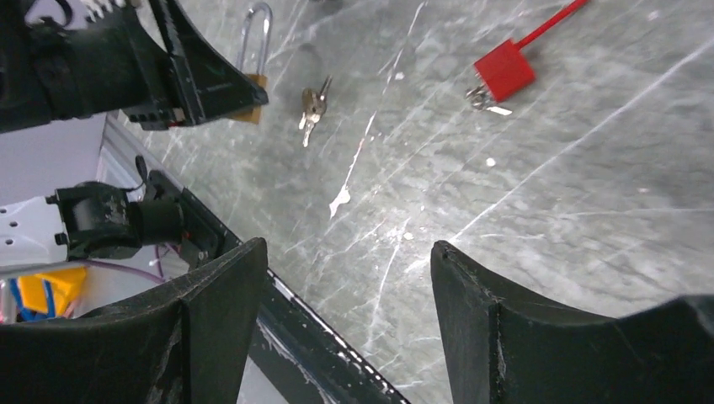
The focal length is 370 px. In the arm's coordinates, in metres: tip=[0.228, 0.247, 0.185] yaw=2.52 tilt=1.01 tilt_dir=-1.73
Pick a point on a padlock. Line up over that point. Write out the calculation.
Padlock: at (246, 117)
Where the gripper would land: (484, 221)
Error right in the image ≈ -0.198 m
Error up in the image ≈ 0.094 m
Image right, in the arm's axes = (cos(yaw), sin(yaw)) = (cos(2.52), sin(2.52)) = (-0.813, 0.582)
Image up, in the arm's axes = (-sin(yaw), cos(yaw)) = (-0.582, -0.813)
Move = error right * image right + error up * image up = -0.198 * (-0.813, 0.582) + 0.094 * (-0.582, -0.813) = (0.106, -0.192) m
Goal = tip + move = (0.228, 0.247) + (0.106, -0.192) = (0.334, 0.055) m
Length of the move = sqrt(0.106^2 + (-0.192)^2) = 0.219 m
Lined up to begin with (within 0.02 m)? 0.219 >= 0.02, so no
